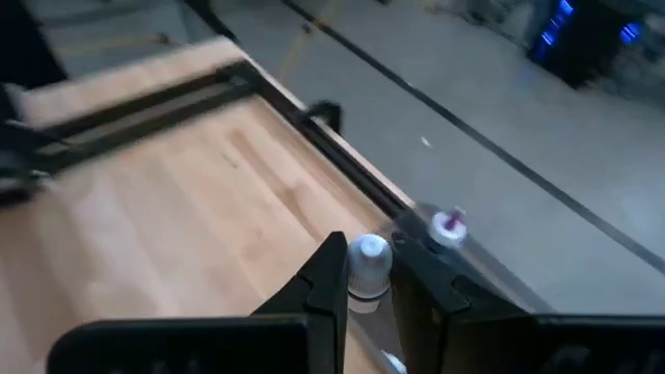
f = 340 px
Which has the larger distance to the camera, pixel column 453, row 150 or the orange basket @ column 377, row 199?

Not in this picture

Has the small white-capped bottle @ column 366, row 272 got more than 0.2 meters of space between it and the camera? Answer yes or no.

No

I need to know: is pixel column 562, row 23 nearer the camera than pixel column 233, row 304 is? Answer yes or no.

No

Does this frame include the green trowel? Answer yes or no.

No

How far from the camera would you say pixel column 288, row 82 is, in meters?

1.93

